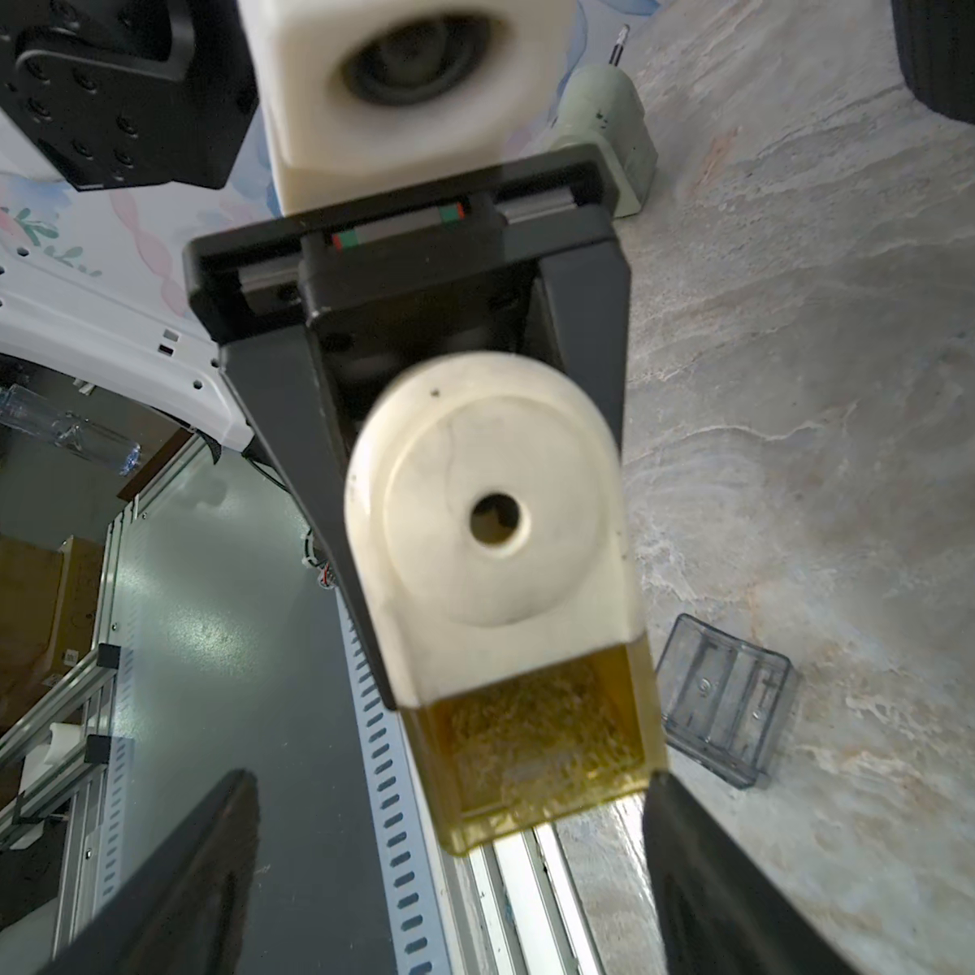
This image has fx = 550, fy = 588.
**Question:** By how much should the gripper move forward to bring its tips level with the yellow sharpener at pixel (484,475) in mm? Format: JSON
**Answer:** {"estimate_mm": 12}

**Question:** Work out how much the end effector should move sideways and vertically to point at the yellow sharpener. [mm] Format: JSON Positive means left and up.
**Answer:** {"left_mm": -3, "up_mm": 52}

